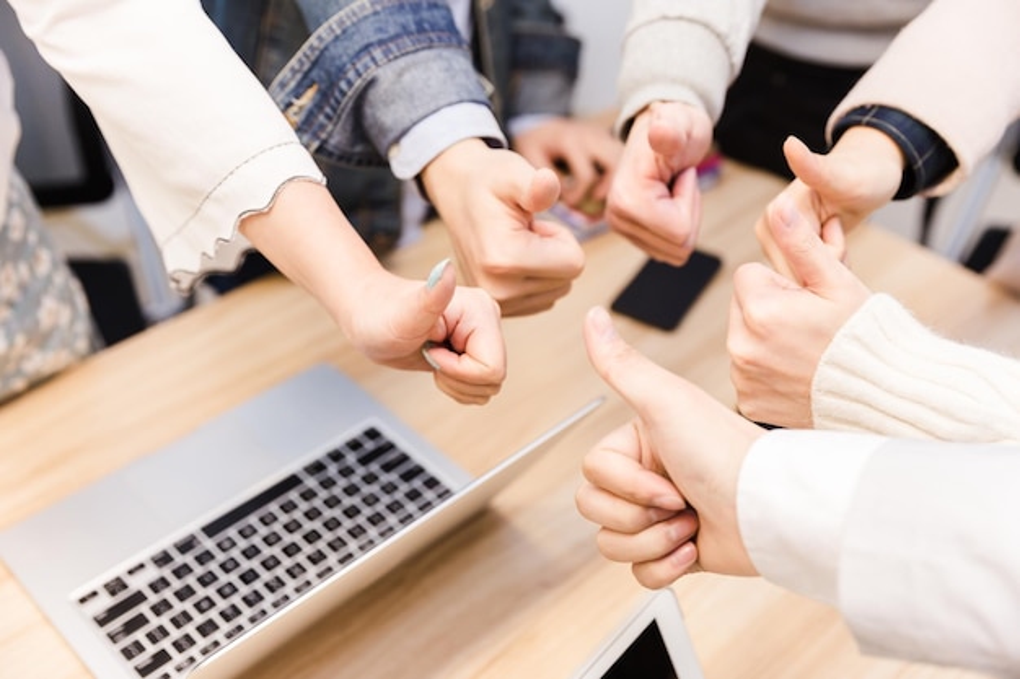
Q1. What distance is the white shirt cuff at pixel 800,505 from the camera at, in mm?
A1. 783 millimeters

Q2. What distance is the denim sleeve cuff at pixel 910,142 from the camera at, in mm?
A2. 1047 millimeters

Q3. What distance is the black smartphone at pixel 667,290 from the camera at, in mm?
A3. 1218 millimeters

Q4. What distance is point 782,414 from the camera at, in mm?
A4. 954 millimeters

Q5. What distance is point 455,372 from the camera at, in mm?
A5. 930 millimeters

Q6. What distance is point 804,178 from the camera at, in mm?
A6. 1005 millimeters

